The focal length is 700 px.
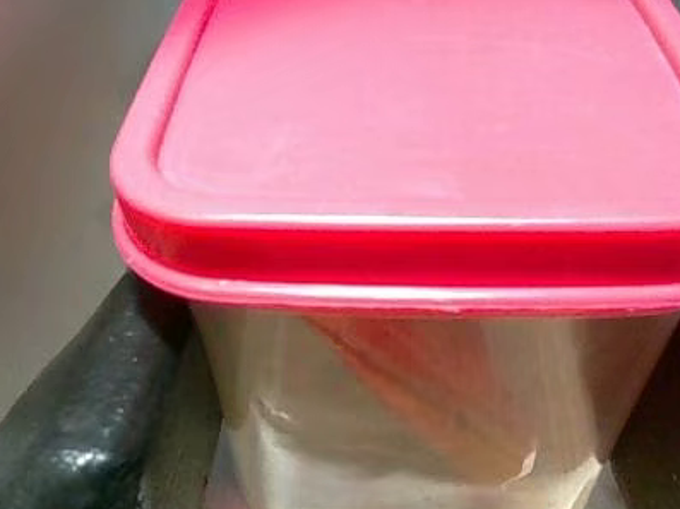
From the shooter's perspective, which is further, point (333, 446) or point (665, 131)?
point (333, 446)

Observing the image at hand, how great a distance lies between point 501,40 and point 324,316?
4.0cm

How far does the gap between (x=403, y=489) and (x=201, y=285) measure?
47 mm

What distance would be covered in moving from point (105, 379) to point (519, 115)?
4.8 centimetres

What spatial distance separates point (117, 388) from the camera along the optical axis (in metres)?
0.063

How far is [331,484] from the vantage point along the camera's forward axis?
9.6 cm

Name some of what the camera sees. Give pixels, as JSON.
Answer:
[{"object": "clear container", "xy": [434, 285]}]

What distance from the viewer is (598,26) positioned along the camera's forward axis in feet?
0.272

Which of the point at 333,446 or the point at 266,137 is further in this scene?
the point at 333,446

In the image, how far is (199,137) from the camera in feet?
0.223

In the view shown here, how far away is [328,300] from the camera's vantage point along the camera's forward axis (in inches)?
2.43

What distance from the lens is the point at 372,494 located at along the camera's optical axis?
0.316 ft

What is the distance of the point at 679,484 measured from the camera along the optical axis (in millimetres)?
75

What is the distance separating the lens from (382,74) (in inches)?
3.04

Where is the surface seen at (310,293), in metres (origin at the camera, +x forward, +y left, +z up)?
(0.062, 0.003, -0.003)

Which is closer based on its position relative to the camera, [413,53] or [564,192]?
[564,192]

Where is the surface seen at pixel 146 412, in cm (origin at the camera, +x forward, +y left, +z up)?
(6.3, 1.7, -1.4)

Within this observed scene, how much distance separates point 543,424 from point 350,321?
2.9 cm
